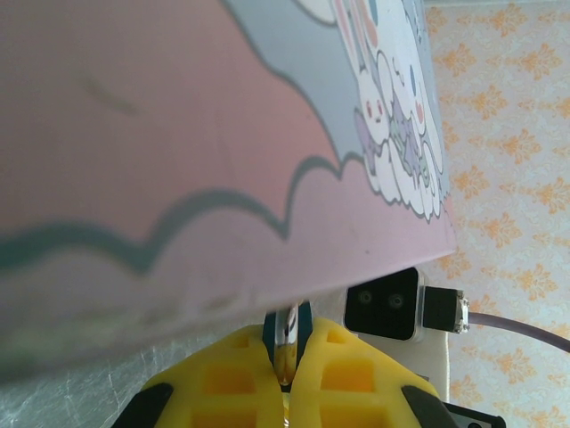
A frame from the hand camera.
(1) Tell me if point 351,366 is beyond 30 mm from the camera. Answer yes or no.
Solution: Yes
(2) Distance of point 469,25 from camera < 400 mm? Answer yes or no.
Solution: No
(3) How far back from the lens is point 548,118? [mm] A rough figure will do.
Solution: ~566 mm
(4) Which sits in front relative to the camera, point 214,208 or point 568,152?
Solution: Point 214,208
(5) Which is nearer to the camera, would you say: point 516,300 or point 265,330?
Solution: Point 265,330
